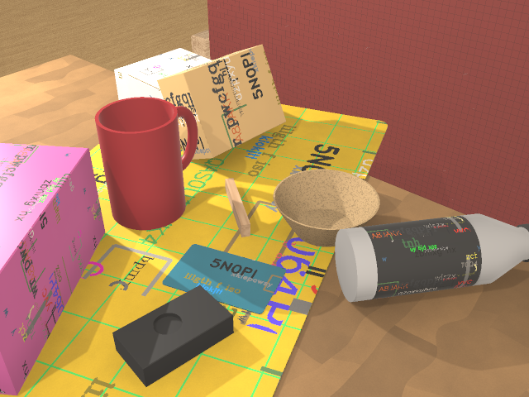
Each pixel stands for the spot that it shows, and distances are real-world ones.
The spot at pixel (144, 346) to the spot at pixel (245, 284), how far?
10.3 centimetres.
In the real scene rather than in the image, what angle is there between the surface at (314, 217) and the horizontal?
0 degrees.
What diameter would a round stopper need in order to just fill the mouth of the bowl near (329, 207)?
8.8 centimetres.
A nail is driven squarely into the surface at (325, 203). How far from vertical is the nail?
59 degrees.
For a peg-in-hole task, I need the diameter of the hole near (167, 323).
2.0 centimetres.
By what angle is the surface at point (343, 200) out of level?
59 degrees.
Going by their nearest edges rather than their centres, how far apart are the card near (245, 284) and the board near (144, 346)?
0.5 centimetres.
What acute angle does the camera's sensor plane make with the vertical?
35 degrees.
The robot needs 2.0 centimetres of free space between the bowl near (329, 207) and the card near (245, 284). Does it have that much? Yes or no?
Yes.
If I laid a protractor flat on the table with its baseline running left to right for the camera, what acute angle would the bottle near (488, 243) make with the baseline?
11 degrees.
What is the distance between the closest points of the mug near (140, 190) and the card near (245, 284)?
3.8 centimetres.
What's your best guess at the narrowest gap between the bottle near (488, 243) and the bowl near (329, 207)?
0.7 centimetres.
